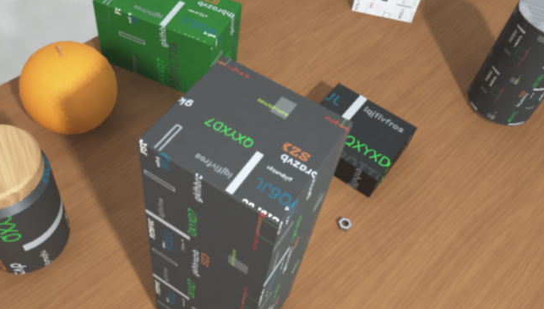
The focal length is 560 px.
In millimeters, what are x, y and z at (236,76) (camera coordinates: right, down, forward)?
(-18, -39, 277)

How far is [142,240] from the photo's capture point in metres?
0.450

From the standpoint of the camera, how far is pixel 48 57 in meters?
0.454

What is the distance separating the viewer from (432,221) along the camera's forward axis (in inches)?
19.52

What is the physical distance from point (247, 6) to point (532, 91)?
1.023 feet

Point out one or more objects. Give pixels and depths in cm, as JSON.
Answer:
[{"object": "jar", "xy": [7, 197], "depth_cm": 34.2}, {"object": "can", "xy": [530, 56], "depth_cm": 50.1}, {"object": "box", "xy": [234, 201], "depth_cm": 23.7}]

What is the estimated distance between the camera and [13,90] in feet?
1.725

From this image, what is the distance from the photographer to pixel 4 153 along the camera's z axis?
356 mm

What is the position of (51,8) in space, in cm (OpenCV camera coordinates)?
(-74.6, -49.5, 184.7)

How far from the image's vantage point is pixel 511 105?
0.547 meters

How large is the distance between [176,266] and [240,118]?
0.113 meters

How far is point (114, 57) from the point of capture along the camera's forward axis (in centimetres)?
55.2

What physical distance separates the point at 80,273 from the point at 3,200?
0.108 m

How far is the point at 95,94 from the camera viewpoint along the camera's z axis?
46.1cm
